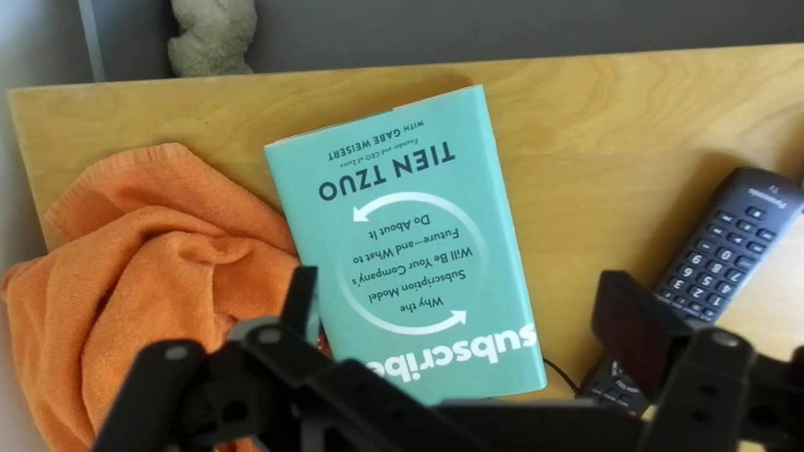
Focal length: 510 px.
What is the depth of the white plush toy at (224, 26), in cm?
54.4
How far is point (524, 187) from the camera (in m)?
0.38
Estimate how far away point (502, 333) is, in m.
0.39
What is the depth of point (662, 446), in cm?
7.5
